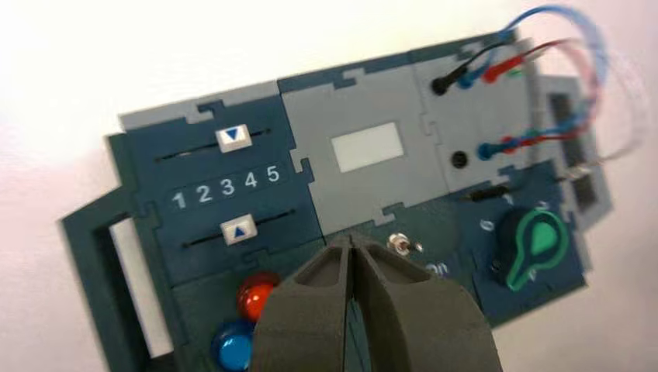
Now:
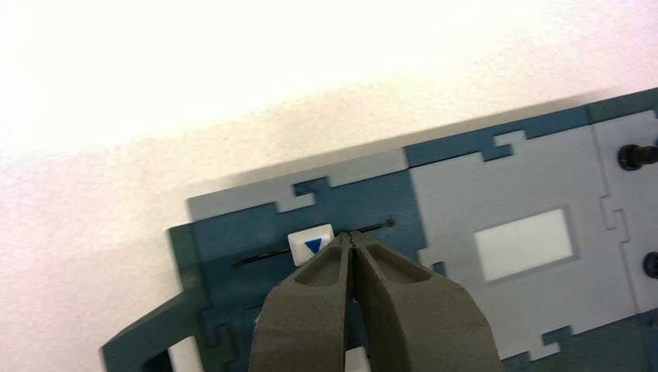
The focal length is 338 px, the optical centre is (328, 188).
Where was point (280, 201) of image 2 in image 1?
[189, 116]
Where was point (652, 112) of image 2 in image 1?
[455, 55]
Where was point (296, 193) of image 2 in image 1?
[199, 111]
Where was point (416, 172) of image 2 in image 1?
[285, 96]
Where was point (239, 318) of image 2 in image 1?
[161, 198]
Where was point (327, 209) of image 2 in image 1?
[224, 122]
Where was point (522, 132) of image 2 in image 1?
[362, 69]
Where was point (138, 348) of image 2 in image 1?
[88, 221]
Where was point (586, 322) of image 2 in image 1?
[413, 199]
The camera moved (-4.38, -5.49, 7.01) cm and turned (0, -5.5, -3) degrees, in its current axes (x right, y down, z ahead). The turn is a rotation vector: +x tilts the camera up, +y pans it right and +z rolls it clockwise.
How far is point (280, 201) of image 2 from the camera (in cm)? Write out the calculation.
In image 1: (189, 116)
Lens distortion: small
Corrected for the turn = (189, 116) rotated by (0, 5.5, 3) degrees = (229, 112)
Shift in y = 112 − 201 = -89 px
Pixels from centre = 112 − 188 = -76 px
Depth = (focal length × move down − pixels from centre × move ahead) ÷ shift = (338 × (-5.49) − (-76) × 7.01) ÷ (-89) = (-1855.62 − (-532.76)) ÷ (-89) = -1322.86 ÷ (-89) = 14.9 cm
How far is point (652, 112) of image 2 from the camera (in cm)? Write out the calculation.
In image 1: (455, 55)
Lens distortion: small
Corrected for the turn = (455, 55) rotated by (0, 5.5, 3) degrees = (501, 57)
Shift in x = 501 − 652 = -151 px
Pixels from centre = 501 − 328 = 173 px
Depth = (focal length × move right − pixels from centre × move ahead) ÷ shift = (338 × (-4.38) − 173 × 7.01) ÷ (-151) = (-1480.44 − 1212.73) ÷ (-151) = -2693.17 ÷ (-151) = 17.8 cm
